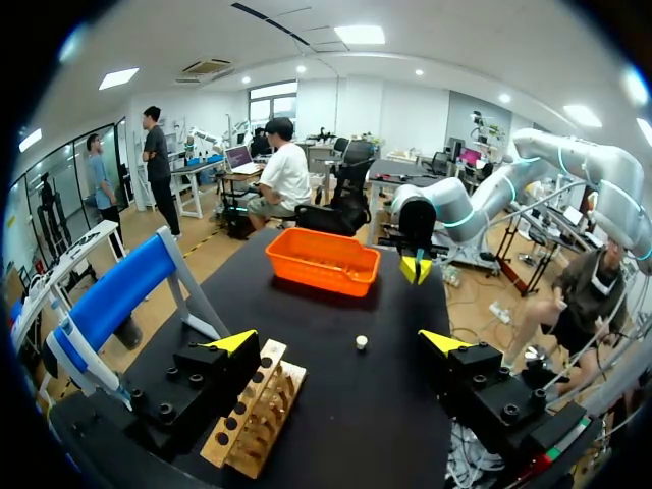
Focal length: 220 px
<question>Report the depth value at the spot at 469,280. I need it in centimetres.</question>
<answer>Close to 182.6 centimetres.</answer>
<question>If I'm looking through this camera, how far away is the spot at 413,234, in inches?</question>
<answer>It's 15.2 inches away.</answer>
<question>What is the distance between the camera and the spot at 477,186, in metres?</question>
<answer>Depth: 3.409 metres.</answer>
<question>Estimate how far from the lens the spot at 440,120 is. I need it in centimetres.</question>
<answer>Somewhere near 385.0 centimetres.</answer>
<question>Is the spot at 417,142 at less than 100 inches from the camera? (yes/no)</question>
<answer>No</answer>
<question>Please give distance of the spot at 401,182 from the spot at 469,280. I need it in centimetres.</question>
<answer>About 114.6 centimetres, straight-line.</answer>
